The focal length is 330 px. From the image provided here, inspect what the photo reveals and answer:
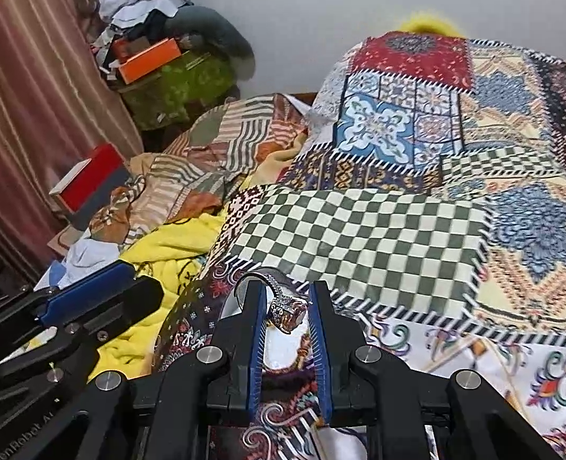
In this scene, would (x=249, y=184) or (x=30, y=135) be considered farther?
(x=30, y=135)

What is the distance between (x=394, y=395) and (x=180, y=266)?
418 mm

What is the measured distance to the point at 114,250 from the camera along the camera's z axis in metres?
0.665

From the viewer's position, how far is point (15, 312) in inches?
4.68

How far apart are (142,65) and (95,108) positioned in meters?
0.430

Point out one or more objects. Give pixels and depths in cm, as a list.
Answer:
- orange stone [285, 314]: 25.7 cm

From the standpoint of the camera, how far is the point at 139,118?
153.0cm

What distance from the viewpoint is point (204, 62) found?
140.2cm

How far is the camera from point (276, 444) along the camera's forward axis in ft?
0.655

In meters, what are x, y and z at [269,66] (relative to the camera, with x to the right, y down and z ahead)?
(-0.069, -0.831, 1.525)

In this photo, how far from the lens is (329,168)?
1.558ft

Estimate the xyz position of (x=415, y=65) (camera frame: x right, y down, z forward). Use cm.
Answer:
(25.0, -30.5, 52.2)

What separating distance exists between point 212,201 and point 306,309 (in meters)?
0.524

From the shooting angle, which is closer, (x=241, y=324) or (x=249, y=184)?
(x=241, y=324)

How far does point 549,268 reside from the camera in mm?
205

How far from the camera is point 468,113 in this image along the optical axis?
470mm

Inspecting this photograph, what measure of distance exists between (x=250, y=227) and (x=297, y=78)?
140.1cm

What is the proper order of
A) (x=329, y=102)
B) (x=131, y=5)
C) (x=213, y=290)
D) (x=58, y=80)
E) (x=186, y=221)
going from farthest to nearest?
1. (x=58, y=80)
2. (x=131, y=5)
3. (x=329, y=102)
4. (x=186, y=221)
5. (x=213, y=290)
